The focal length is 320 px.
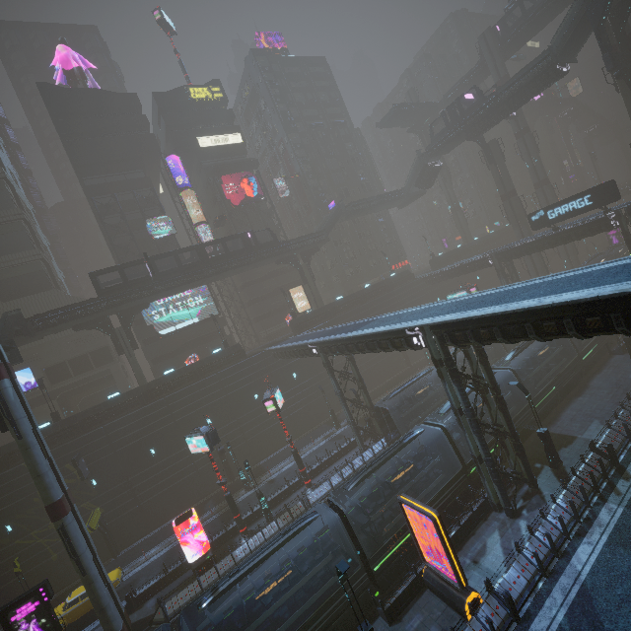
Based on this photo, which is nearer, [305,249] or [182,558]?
[182,558]

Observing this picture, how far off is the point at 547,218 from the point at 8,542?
2389 inches

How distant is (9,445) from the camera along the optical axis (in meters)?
29.3

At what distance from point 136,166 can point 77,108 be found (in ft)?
31.9

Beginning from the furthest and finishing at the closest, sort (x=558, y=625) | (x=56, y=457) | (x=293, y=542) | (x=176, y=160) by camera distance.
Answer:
(x=176, y=160), (x=56, y=457), (x=293, y=542), (x=558, y=625)

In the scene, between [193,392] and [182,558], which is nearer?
[182,558]

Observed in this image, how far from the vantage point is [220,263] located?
39938 millimetres

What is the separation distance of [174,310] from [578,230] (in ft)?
169

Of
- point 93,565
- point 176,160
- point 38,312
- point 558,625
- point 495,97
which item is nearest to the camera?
point 558,625

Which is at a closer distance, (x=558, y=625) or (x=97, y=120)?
(x=558, y=625)

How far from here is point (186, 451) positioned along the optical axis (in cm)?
3469

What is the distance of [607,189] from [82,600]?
55.4 metres

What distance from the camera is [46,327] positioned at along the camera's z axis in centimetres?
3175

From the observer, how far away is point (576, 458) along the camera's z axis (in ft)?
64.0

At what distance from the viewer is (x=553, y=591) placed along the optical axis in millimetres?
13367

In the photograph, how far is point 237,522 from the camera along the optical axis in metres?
24.9

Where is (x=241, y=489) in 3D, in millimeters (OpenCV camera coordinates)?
(-7838, 18322, 33219)

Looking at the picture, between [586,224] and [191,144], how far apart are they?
2151 inches

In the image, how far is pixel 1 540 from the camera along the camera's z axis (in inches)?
1085

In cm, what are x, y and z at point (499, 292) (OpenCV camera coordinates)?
(906, -114, 1554)

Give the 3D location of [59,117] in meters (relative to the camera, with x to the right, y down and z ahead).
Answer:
(-35.78, -27.65, 44.12)

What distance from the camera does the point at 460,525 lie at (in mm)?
17312

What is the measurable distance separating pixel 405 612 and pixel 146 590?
63.2 feet
